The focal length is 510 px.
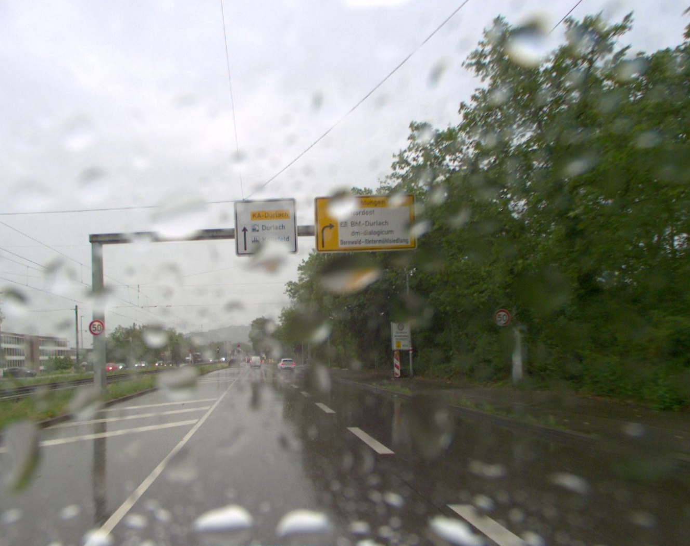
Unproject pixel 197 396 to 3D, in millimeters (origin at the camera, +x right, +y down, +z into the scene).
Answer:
(-5690, 4563, 18186)

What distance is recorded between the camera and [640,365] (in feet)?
48.8

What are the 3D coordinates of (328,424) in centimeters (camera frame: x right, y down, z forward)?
(-67, 541, 1804)

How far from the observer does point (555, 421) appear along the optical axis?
10.7 meters

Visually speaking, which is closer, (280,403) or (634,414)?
(634,414)

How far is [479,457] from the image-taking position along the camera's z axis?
25.6ft

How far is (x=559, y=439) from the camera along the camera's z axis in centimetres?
998

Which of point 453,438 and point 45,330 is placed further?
point 453,438

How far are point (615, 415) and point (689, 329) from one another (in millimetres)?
3037

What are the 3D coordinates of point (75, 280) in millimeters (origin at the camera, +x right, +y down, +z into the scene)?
(-9917, 167, 17237)

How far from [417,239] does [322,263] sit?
350cm

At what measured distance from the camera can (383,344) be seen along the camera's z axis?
37.5m

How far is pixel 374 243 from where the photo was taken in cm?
1918

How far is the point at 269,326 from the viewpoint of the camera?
60.6 feet

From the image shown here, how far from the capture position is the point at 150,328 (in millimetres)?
18222

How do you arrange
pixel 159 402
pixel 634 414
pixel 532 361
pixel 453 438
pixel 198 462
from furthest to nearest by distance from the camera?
pixel 453 438
pixel 532 361
pixel 159 402
pixel 634 414
pixel 198 462

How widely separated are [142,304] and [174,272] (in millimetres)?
1831

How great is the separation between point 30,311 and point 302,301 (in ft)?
32.2

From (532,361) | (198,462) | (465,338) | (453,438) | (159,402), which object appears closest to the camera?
(198,462)

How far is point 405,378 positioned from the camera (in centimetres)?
2949

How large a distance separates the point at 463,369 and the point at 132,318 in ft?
49.3

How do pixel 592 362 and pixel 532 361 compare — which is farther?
pixel 532 361

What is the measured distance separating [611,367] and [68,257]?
17.4 meters
